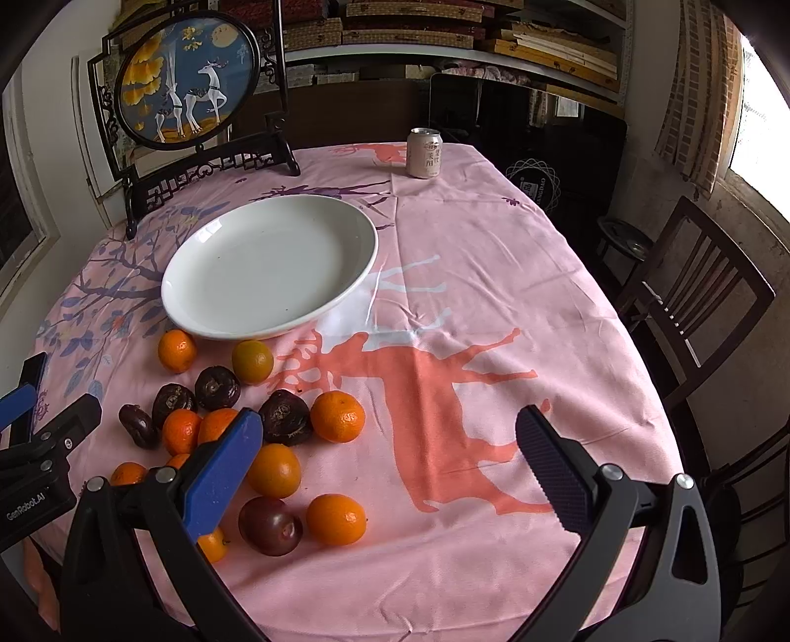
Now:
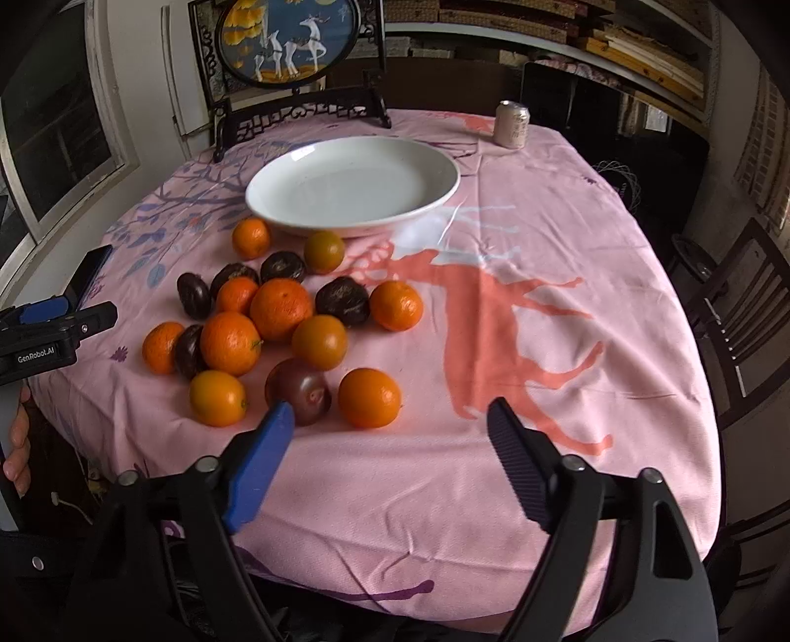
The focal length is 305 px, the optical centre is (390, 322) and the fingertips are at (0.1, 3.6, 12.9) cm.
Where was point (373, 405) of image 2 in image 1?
[341, 530]
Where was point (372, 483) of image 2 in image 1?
[360, 588]
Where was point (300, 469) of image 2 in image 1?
[294, 590]
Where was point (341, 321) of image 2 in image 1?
[289, 447]
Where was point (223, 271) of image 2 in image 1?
[160, 396]
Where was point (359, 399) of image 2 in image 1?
[327, 526]
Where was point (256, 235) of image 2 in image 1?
[181, 348]
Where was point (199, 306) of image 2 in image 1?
[146, 439]
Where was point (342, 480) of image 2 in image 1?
[333, 591]
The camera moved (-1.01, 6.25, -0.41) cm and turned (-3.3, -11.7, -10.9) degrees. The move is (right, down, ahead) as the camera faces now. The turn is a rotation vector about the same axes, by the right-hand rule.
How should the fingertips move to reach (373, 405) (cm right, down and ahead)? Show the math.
Same point in image 1: (341, 530)
Lens distortion: too large to triangulate
Estimated depth ≈ 16.0 cm
Right of the camera ≈ -1.0 cm
Down from the camera ≈ 4.5 cm
Offset = (right, down, depth) - fingertips = (-1.0, 4.5, 16.0) - (0.1, 3.6, 12.9) = (-1.1, 0.9, 3.1) cm
Between the fingers? no
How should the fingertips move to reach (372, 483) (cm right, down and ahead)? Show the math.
Same point in image 1: (360, 588)
Lens distortion: too large to triangulate
Estimated depth ≈ 14.8 cm
Right of the camera ≈ -1.0 cm
Down from the camera ≈ 8.7 cm
Offset = (right, down, depth) - fingertips = (-1.0, 8.7, 14.8) - (0.1, 3.6, 12.9) = (-1.1, 5.1, 1.9) cm
Between the fingers? no
